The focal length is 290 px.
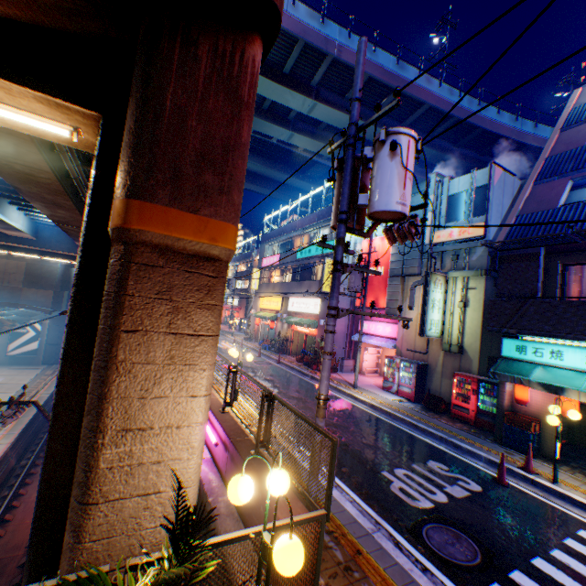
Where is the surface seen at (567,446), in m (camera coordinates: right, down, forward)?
(11.04, 6.17, 11.80)

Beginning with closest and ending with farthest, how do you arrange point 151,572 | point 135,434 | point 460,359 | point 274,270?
point 151,572, point 135,434, point 460,359, point 274,270

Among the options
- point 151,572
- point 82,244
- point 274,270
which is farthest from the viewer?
point 274,270

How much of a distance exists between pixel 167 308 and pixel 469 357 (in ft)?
49.4

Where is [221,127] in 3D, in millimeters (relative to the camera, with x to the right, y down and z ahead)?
(-945, -2173, 3852)

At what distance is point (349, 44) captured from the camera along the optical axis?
78.2ft

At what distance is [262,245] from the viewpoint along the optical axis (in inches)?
1405

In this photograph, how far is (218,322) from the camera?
4023mm

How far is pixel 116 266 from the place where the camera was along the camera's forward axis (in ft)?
11.4

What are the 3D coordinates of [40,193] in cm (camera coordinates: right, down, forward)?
(-1112, -438, 1291)

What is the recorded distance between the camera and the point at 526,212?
11438mm

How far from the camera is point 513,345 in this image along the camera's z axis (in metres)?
11.1

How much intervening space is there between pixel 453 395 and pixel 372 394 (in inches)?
160

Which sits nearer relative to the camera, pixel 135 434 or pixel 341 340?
pixel 135 434

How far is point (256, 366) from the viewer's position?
21.0 meters

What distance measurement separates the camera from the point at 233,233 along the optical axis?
13.1 feet

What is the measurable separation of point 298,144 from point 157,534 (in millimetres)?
36066

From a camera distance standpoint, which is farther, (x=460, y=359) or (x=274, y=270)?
(x=274, y=270)

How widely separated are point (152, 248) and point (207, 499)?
5.10 meters

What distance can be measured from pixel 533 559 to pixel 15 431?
1067 inches

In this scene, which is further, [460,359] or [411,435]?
[460,359]

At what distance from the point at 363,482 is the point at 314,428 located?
4.39 m

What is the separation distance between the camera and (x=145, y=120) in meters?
3.45
